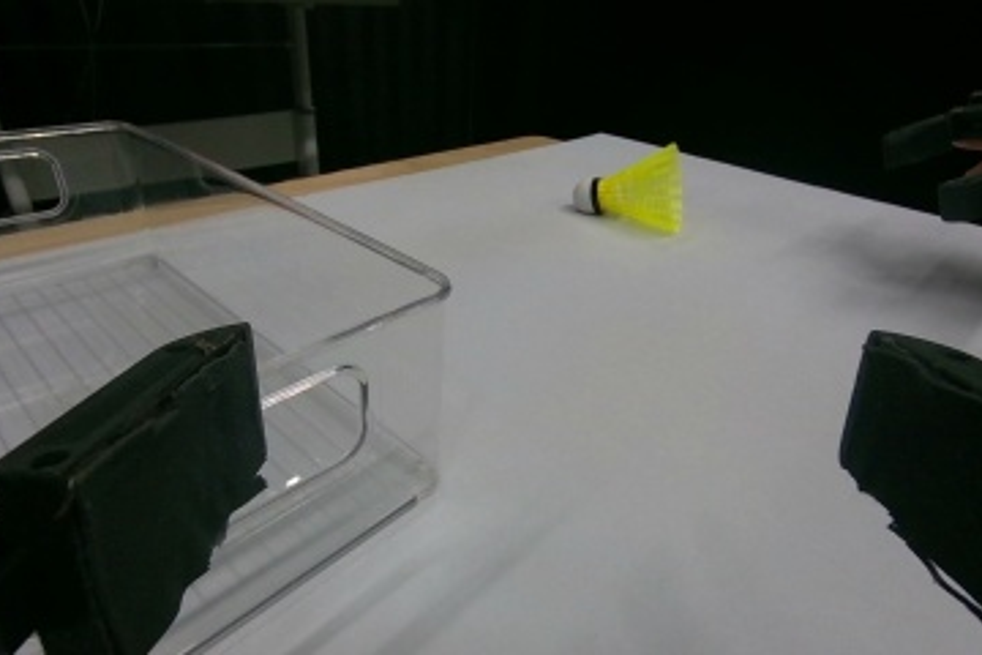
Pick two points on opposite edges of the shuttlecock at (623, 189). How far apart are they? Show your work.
Real size ≈ 8.1 cm
Endpoints: (574, 189), (680, 189)
Size in the image = 680 − 574 = 106 px
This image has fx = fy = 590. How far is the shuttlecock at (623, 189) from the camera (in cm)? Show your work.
Depth = focal length × real size ÷ size in the image = 590 × 8.1 ÷ 106 = 45.1 cm
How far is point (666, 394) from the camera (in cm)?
26.9
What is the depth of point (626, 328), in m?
0.32
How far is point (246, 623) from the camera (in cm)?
16.2
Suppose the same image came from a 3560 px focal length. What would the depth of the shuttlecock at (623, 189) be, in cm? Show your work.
Depth = focal length × real size ÷ size in the image = 3560 × 8.1 ÷ 106 = 272.0 cm
